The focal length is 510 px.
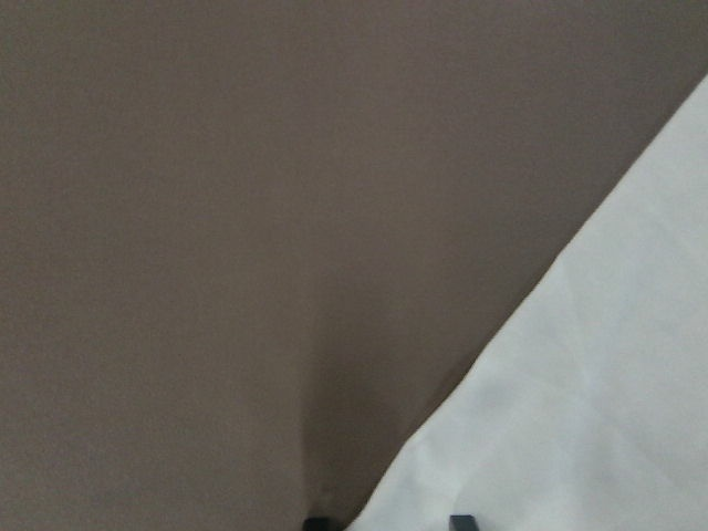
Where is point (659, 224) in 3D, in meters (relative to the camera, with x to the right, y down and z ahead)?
(0.095, -0.014, 0.161)

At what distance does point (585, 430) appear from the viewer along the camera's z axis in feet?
0.520

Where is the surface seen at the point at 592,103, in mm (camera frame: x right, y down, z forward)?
(73, -51, 157)

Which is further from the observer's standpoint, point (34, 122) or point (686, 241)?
point (686, 241)

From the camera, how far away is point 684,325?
0.162 meters

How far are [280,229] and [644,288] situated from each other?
0.114 metres

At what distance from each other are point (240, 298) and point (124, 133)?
55 millimetres

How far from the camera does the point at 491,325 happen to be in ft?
0.510

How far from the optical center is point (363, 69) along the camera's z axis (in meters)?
0.148

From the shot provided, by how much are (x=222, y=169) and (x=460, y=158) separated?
6.9 centimetres

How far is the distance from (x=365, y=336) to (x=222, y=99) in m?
0.078

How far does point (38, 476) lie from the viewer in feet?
0.458

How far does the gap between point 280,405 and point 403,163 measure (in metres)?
0.079

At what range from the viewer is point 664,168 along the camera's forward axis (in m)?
0.160

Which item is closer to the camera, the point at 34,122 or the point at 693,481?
the point at 34,122

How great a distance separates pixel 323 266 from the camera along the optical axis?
5.83 inches

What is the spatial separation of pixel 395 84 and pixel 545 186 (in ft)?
0.179

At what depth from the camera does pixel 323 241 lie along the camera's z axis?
5.82 inches

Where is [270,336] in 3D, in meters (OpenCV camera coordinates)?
(-0.024, 0.019, 0.147)

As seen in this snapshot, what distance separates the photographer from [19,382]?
0.454ft
